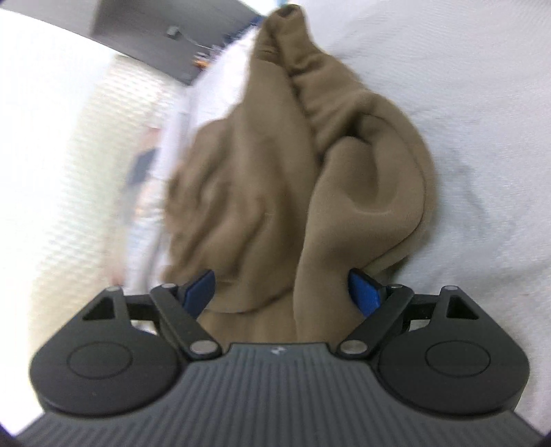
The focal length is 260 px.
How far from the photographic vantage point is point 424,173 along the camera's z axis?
14.6cm

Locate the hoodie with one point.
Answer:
(258, 171)

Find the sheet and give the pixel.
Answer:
[482, 102]

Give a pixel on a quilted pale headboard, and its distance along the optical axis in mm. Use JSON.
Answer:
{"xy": [103, 171], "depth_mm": 898}

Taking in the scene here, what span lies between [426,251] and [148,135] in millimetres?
1178

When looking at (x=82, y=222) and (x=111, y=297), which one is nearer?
(x=111, y=297)

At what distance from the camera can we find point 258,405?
40 millimetres

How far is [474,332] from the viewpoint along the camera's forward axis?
0.175ft

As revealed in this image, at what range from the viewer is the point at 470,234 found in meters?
0.150

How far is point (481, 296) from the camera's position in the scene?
5.11 inches

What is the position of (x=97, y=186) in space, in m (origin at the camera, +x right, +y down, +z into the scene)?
(-0.780, -0.134, 0.881)

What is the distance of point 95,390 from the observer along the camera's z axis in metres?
0.035

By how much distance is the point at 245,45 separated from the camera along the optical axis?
65.7 centimetres

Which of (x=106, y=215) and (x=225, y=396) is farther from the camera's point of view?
(x=106, y=215)

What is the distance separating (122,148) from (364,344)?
3.927 ft

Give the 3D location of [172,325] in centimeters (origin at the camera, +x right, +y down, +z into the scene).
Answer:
(-3.3, 3.2, 6.7)

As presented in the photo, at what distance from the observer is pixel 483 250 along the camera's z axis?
0.455ft

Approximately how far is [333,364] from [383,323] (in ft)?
0.084

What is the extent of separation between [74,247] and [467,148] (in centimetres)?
120.9
